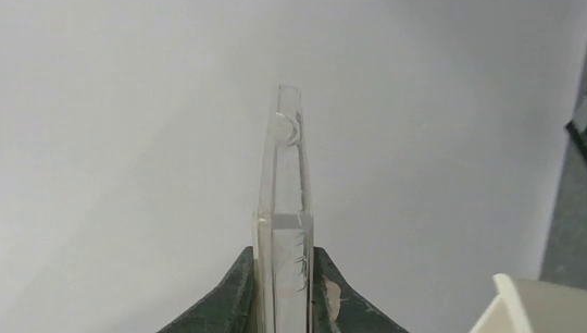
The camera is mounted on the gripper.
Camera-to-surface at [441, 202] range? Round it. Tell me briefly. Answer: Depth: 69 centimeters.
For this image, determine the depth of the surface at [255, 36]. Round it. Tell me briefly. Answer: Close to 70 centimeters.
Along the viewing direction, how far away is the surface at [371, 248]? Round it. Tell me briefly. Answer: Roughly 70 centimeters.
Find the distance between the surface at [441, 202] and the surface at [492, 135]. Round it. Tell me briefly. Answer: Best guess: 12 centimeters.
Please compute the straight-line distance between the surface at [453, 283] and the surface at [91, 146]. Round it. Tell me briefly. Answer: approx 58 centimeters
